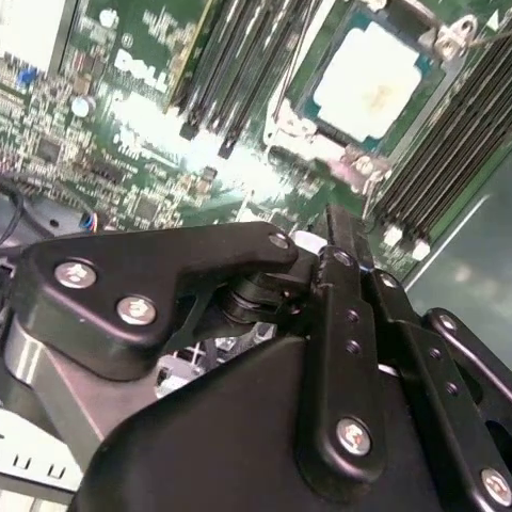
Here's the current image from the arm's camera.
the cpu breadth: 4.4 centimetres
